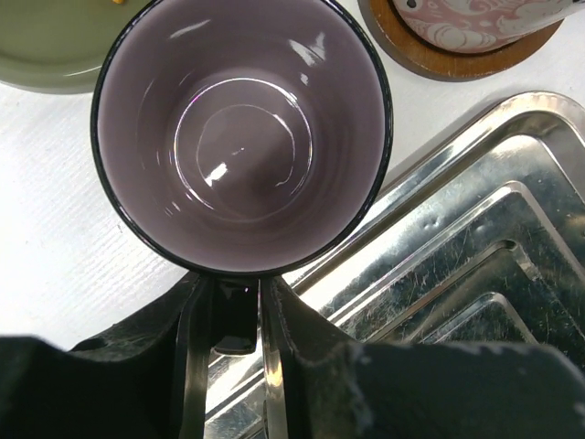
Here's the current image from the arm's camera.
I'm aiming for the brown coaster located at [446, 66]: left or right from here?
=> Right.
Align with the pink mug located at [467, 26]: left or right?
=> Right.
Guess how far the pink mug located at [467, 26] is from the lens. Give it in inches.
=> 6.5 in.
